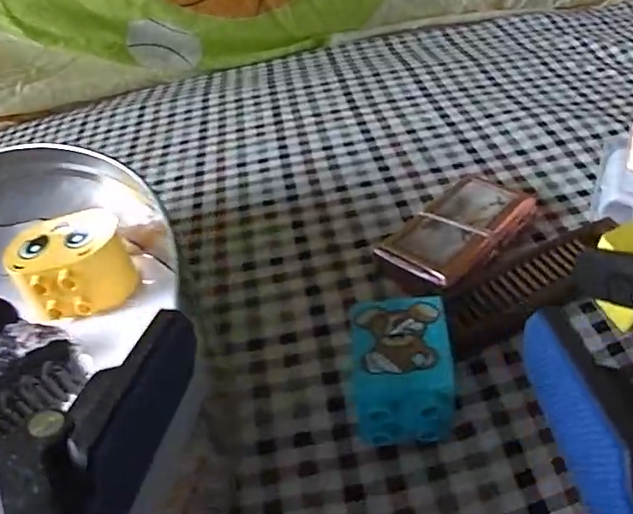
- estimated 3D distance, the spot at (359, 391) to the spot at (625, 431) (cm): 10
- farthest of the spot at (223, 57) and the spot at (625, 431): spot at (223, 57)
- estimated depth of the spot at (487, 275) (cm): 21
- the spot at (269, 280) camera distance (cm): 25
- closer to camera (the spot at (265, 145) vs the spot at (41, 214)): spot at (41, 214)
